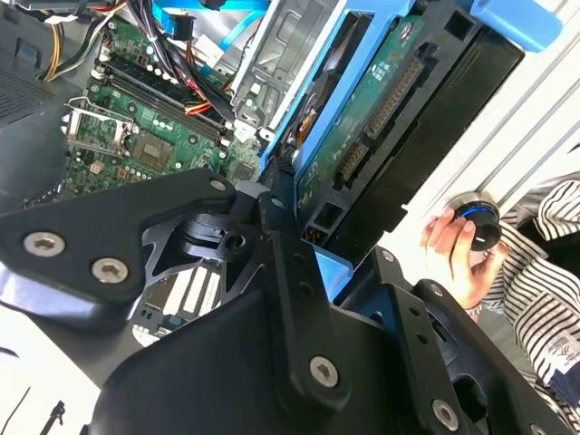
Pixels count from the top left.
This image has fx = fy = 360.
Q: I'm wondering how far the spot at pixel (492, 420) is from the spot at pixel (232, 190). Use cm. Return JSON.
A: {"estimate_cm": 8.8}
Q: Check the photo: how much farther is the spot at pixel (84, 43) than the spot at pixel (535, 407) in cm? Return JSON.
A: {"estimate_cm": 29.0}
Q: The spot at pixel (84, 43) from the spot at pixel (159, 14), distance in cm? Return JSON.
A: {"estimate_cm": 19.6}
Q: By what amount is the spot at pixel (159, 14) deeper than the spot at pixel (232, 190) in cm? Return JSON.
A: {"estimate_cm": 12.4}
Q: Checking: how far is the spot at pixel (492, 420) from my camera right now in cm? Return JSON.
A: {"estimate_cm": 8.2}
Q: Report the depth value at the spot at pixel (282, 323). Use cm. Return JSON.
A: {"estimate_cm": 6.9}
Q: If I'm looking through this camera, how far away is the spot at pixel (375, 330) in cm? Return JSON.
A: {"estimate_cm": 8.9}
